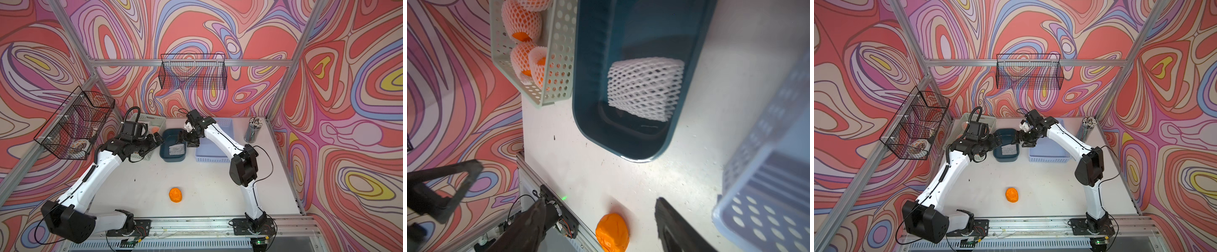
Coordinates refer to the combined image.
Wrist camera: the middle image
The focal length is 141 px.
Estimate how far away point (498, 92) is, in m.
0.512
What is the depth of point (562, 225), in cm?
47.3
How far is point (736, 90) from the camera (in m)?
0.164
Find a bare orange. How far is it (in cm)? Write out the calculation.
Position in the image: (612, 233)
Edge pixels: (595, 232), (629, 232)
Span in the image = 629 - 595 = 34 px
Physical span ≈ 7.3 cm
Depth = focal length * physical span / span in the image = 141 * 7.3 / 34 = 30.3 cm
